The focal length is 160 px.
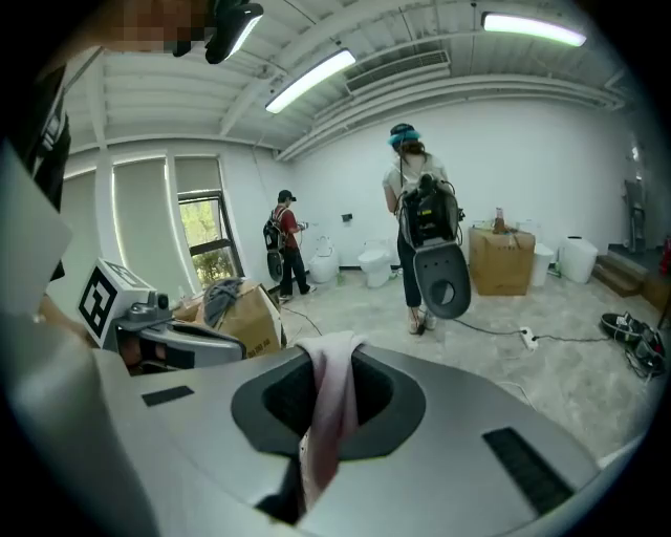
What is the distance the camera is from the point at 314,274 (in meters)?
2.803

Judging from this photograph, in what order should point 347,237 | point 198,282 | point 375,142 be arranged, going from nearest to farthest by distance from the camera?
point 198,282 < point 375,142 < point 347,237

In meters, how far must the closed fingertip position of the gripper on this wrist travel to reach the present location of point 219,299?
1.109

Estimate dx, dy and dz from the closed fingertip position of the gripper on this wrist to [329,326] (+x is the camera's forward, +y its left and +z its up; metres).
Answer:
(1.436, 0.039, -0.562)

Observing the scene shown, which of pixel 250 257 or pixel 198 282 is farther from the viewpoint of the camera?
pixel 250 257

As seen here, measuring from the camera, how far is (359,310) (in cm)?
172.1

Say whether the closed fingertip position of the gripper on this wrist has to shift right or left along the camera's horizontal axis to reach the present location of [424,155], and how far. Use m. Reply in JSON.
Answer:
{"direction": "right", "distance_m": 0.568}

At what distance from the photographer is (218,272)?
235.8 centimetres

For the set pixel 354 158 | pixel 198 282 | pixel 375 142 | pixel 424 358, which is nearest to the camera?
pixel 424 358

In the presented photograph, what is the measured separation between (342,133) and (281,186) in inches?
58.79

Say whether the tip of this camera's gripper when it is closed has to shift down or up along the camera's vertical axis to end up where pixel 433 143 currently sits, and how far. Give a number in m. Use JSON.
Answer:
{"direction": "up", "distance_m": 1.773}

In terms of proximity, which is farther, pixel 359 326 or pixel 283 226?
pixel 283 226

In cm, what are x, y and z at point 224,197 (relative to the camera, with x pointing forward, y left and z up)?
(217.7, 178.2, 111.1)

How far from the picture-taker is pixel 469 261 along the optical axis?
6.209 ft

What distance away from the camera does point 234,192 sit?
2.183m

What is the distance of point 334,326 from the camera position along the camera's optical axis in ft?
5.002

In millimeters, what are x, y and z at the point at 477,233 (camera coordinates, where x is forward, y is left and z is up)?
(1459, -1663, 377)

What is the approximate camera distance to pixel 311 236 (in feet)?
11.102

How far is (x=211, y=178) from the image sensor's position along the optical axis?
1.993 m

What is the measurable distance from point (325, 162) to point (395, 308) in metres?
2.741

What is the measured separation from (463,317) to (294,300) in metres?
2.121

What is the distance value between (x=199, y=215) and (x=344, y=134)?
106.99 inches

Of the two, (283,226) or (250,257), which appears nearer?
(283,226)

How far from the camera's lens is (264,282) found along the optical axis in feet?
8.702

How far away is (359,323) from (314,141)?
2.850 metres

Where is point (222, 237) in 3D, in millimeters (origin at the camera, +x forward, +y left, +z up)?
(2357, 1891, 480)

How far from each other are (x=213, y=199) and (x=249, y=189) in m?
0.621
